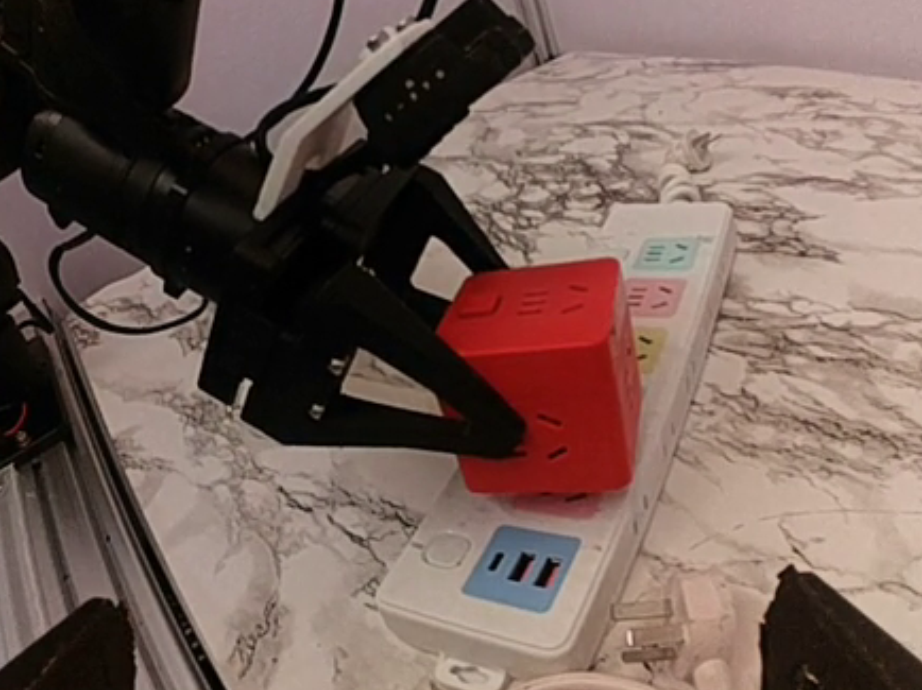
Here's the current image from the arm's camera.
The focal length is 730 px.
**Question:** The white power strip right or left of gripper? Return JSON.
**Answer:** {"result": "right"}

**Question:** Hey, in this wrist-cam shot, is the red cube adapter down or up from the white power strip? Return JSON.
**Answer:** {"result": "up"}

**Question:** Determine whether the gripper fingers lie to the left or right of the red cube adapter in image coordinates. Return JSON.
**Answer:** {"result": "left"}

